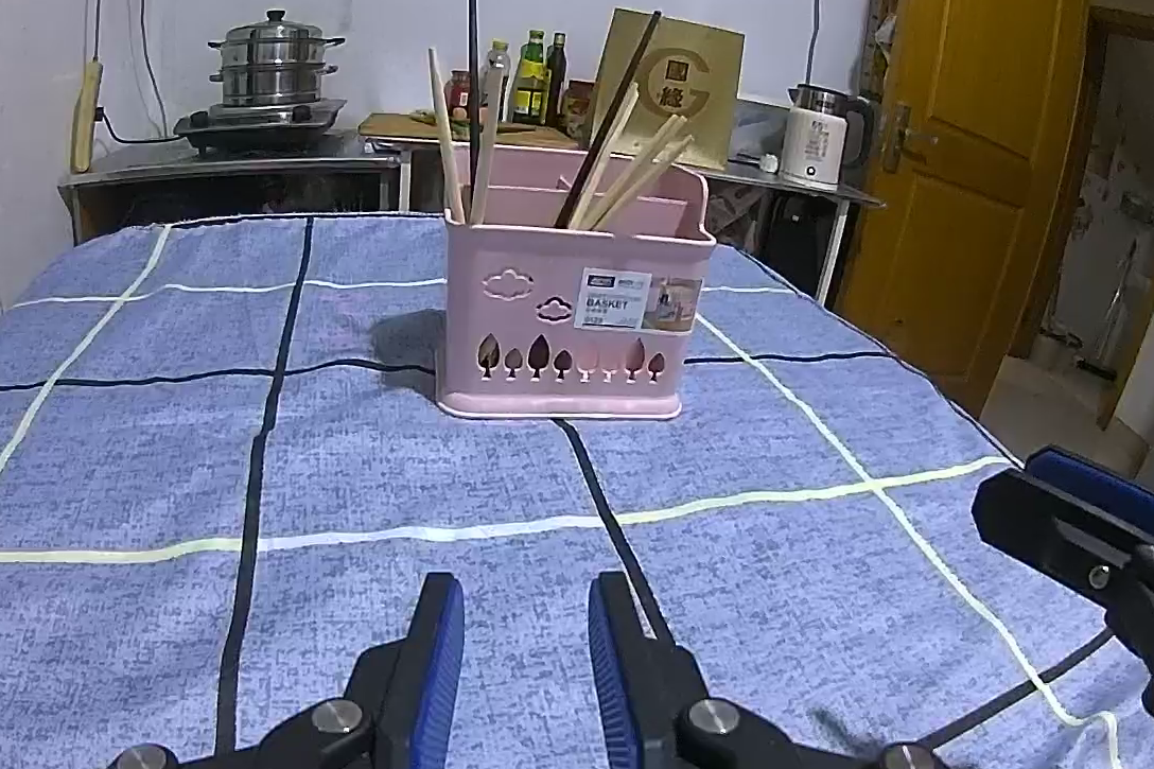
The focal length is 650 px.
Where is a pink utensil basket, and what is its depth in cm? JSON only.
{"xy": [577, 326], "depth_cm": 35.2}
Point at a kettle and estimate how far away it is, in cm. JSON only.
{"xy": [818, 120], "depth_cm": 124.2}
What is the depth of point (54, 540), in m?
0.236
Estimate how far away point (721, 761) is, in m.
0.068
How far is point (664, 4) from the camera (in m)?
1.464
